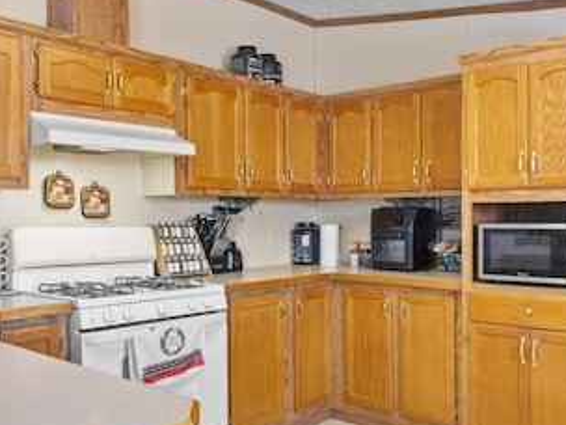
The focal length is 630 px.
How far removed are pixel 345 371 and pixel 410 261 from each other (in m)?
0.79

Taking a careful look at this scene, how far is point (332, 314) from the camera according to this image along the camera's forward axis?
153 inches

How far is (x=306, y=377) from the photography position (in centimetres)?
370

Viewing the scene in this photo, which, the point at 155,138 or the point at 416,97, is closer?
the point at 155,138

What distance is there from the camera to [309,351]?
3736mm

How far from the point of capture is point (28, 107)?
275cm

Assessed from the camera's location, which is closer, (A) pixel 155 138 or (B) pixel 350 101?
(A) pixel 155 138

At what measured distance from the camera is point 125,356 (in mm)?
2698

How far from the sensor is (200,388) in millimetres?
3017

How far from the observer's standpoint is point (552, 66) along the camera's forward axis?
297 centimetres

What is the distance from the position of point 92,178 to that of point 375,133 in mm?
1780

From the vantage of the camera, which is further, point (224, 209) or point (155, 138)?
point (224, 209)

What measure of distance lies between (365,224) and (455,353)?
129 centimetres

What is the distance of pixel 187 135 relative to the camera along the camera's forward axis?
3384 mm

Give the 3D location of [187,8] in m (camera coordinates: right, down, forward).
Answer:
(-0.57, -1.21, 3.79)

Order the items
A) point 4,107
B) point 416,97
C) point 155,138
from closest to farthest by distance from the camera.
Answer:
point 4,107 < point 155,138 < point 416,97

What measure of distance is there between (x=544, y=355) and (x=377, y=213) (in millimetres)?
1392

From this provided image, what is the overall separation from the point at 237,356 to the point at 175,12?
2.01 metres

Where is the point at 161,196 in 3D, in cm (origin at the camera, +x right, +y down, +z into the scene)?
(-69, -9, 359)

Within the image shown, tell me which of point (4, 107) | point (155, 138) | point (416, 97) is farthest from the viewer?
point (416, 97)

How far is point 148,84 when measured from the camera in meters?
3.19

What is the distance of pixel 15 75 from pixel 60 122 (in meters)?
0.26

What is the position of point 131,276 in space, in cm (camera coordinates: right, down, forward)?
(-82, 35, 341)
